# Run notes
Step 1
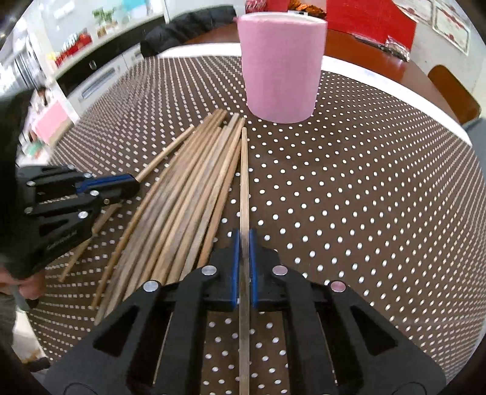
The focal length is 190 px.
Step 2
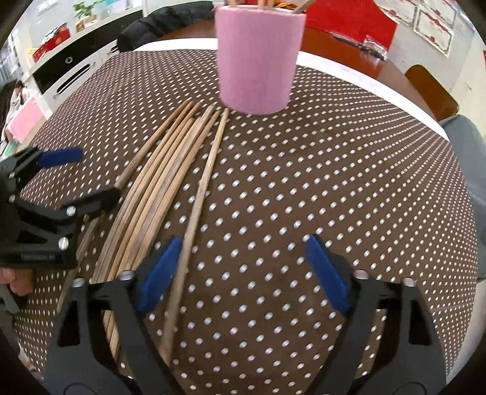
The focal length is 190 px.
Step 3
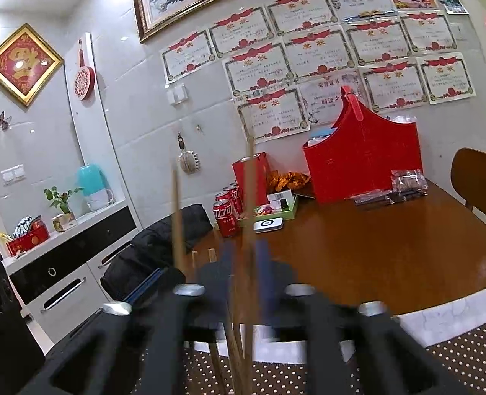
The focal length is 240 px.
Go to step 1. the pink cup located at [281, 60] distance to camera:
12.9 centimetres
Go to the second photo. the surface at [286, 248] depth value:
11.8 centimetres
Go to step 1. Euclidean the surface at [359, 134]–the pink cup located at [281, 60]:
11.5 centimetres
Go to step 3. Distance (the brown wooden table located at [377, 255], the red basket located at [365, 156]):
37.6 centimetres
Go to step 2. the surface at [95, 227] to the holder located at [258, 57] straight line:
19.8 centimetres
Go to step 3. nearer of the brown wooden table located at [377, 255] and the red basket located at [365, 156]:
The brown wooden table
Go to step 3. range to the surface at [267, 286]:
8.1 centimetres
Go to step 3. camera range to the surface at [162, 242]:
74.2 centimetres
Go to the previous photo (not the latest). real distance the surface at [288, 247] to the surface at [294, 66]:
16.2 centimetres
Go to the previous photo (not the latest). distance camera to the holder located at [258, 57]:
13.1 centimetres
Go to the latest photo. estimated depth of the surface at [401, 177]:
63.3 centimetres
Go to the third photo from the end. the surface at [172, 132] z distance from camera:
19.9 centimetres
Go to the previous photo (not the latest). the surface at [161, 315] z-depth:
9.2 centimetres
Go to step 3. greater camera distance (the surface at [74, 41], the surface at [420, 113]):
The surface at [74, 41]
